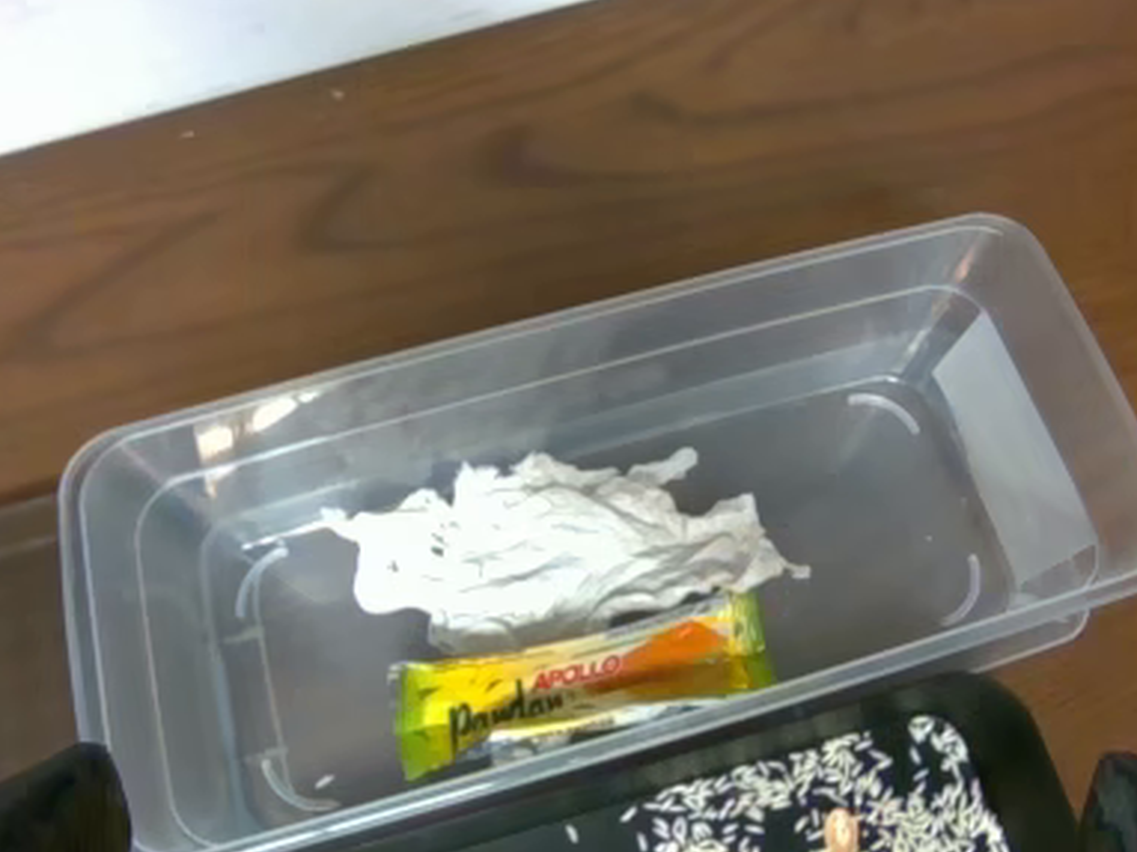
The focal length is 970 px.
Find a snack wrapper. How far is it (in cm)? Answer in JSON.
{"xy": [555, 692], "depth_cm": 34.2}
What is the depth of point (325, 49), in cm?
46.8
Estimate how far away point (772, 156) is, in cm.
46.3
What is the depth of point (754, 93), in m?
0.48
